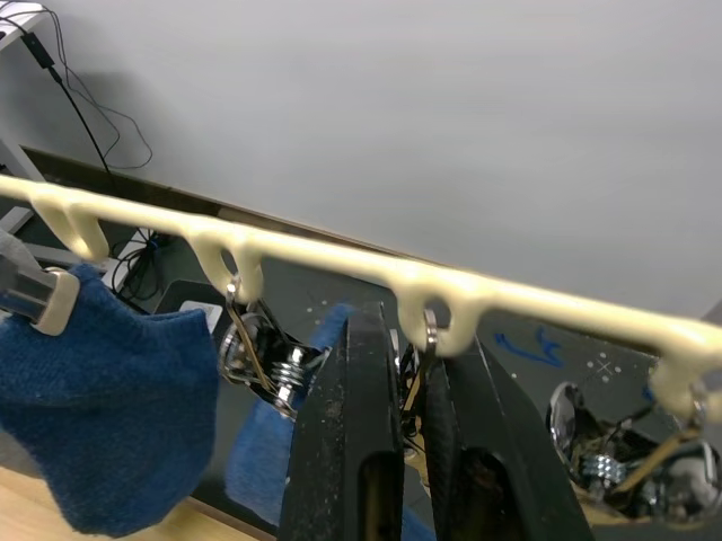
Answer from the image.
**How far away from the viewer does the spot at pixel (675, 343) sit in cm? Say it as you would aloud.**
Six centimetres.

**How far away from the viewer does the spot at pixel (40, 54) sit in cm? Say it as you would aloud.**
Eighty-eight centimetres.

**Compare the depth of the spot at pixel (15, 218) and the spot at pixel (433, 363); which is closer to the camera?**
The spot at pixel (433, 363).

